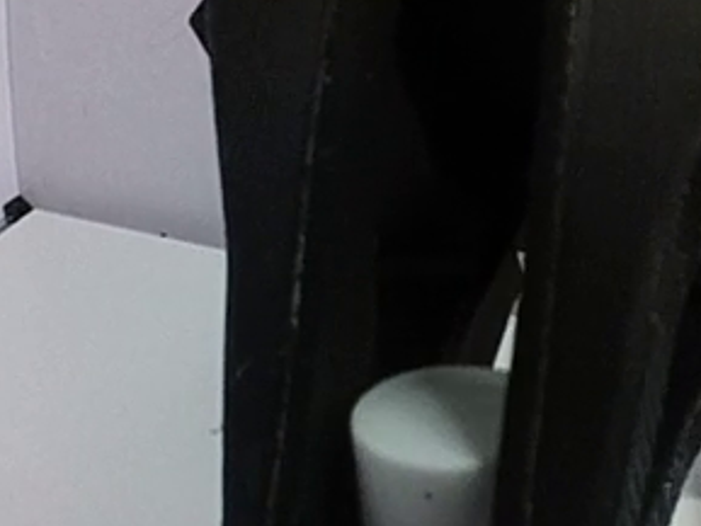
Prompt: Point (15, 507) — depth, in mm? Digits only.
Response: 506

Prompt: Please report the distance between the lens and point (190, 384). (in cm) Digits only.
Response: 63.2

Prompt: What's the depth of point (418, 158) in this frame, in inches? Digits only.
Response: 4.0

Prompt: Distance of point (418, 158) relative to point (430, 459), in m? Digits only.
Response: 0.048

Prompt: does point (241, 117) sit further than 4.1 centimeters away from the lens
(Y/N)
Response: Y

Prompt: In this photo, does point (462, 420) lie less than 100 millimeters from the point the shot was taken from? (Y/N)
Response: Y

